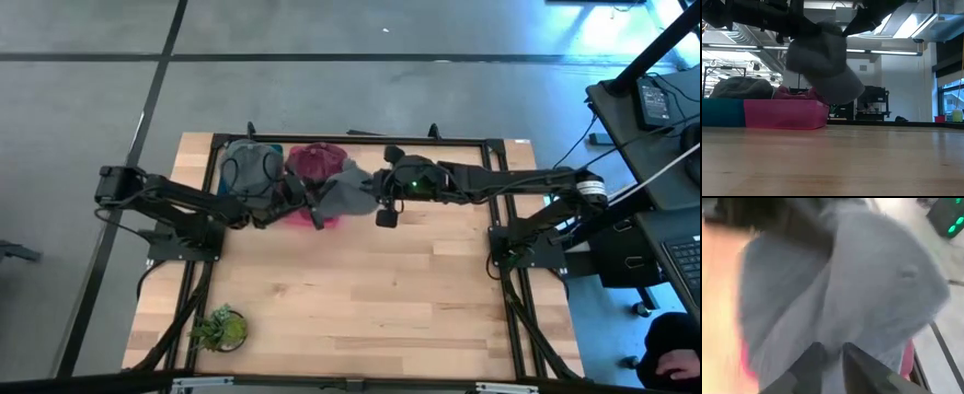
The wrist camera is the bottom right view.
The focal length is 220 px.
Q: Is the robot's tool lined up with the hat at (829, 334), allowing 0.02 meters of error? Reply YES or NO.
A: YES
